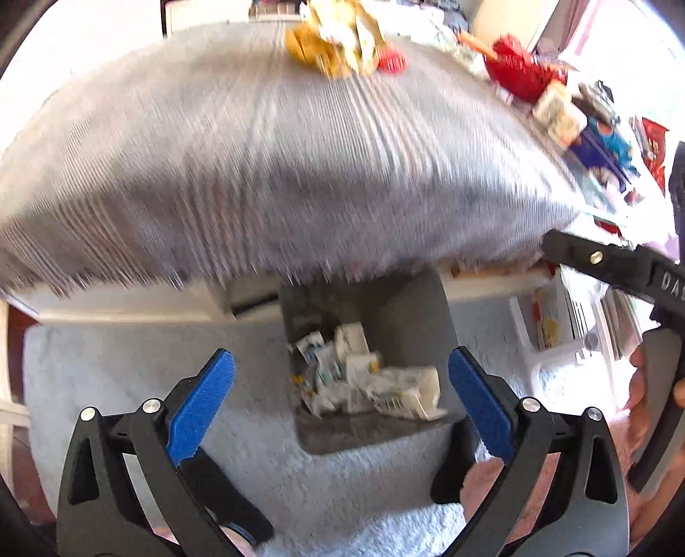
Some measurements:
Q: Checking: how far is the white rack @ [552, 342] from my camera right now in cm?
A: about 50.7 cm
Q: Looking at this photo, is pixel [445, 104] farther from the camera than the grey bin @ [411, 308]? (yes/no)
A: no
Q: When you look at this picture and think about how far things are from the camera, which would you say is nearer, pixel [531, 199] or pixel [447, 386]?
A: pixel [531, 199]
Q: Order the white carton @ [411, 392] and pixel [354, 148] by distance to the camera: which is closest?
A: pixel [354, 148]
Q: does pixel [177, 250] sit further than 10 cm away from the lens
(yes/no)
A: yes
